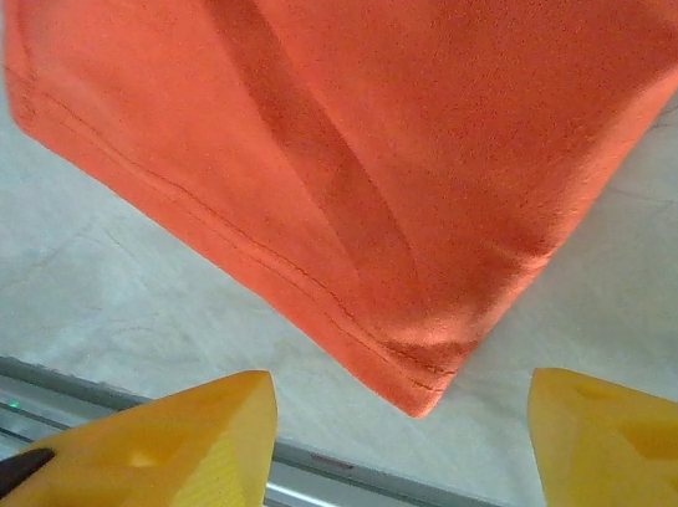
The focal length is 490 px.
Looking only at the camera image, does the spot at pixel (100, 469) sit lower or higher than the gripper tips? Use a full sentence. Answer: The spot at pixel (100, 469) is lower in the camera image.
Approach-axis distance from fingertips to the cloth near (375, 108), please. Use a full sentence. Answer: In the gripper's forward direction, the gap from the tips to the cloth near (375, 108) measures 24mm.
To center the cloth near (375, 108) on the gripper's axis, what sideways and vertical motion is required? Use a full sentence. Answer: It's 5mm to the left and 49mm up in the gripper's frame.
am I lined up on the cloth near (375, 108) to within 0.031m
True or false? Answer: False
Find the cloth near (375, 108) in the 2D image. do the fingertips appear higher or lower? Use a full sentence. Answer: In the 2D image, the fingertips appear lower than the cloth near (375, 108).
